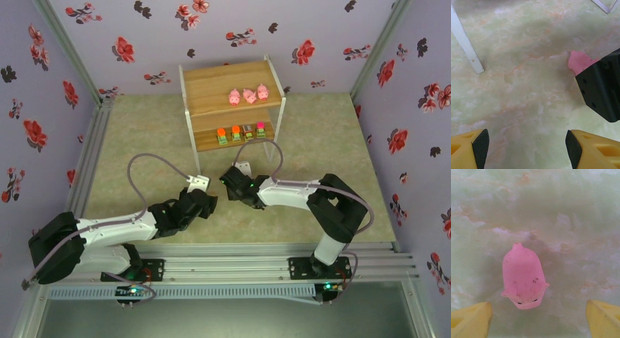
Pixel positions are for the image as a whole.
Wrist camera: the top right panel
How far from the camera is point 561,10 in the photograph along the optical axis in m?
0.286

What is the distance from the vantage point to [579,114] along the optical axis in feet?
0.632

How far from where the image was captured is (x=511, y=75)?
0.209 m

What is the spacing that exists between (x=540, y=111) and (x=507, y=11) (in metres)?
0.211

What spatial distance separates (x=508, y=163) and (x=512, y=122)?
0.048 metres

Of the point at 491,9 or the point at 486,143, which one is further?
the point at 491,9

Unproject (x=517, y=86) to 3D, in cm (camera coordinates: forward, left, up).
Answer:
(20.3, 2.6, -0.2)

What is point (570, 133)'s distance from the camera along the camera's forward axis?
8.8 cm

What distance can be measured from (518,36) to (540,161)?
19.9 centimetres

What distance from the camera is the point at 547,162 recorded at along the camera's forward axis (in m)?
0.163

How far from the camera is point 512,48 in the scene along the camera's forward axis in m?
0.232

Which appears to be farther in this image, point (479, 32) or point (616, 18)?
point (616, 18)

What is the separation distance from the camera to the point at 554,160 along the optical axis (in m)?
0.165

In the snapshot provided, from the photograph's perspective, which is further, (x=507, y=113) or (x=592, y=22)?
(x=592, y=22)

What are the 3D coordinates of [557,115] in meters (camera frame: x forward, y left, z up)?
(0.189, -0.029, -0.042)

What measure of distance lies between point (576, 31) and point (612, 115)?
18.5 cm

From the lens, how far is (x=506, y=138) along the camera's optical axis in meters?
0.170
